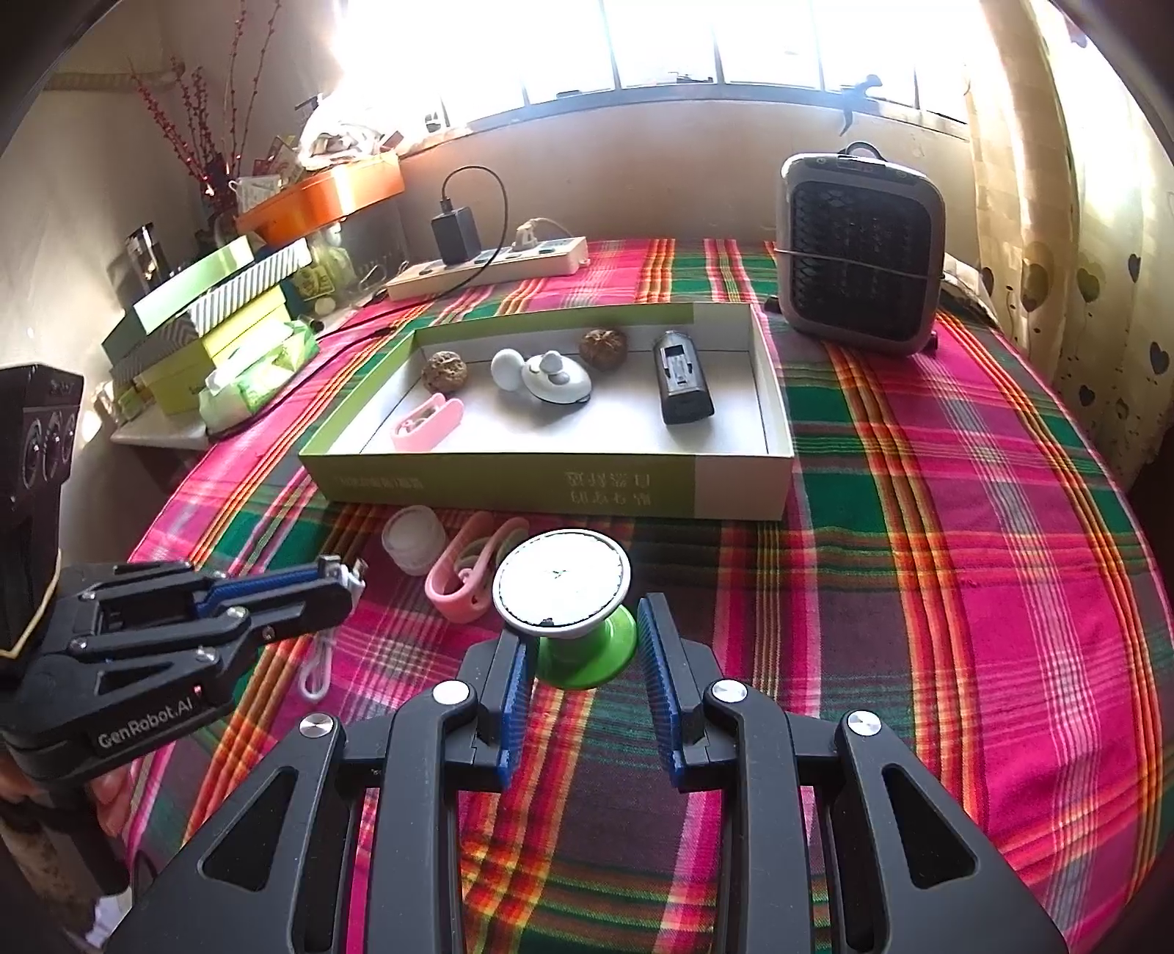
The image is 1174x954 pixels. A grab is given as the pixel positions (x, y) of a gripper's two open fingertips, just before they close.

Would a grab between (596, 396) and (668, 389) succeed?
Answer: No

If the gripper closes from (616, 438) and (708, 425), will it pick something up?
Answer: No

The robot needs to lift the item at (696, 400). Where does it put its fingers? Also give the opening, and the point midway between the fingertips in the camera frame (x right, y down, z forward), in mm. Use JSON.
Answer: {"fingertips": [[638, 391], [718, 382]], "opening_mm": 46, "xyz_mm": [54, -60, 246]}

